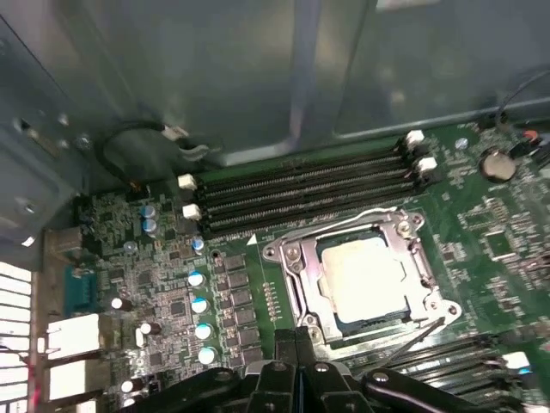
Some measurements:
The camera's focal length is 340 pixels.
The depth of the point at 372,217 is 211 mm.
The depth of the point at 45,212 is 155 mm.
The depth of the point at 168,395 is 96 mm.
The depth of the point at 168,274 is 200 mm.
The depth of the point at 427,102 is 214 mm.
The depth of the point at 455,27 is 160 mm.
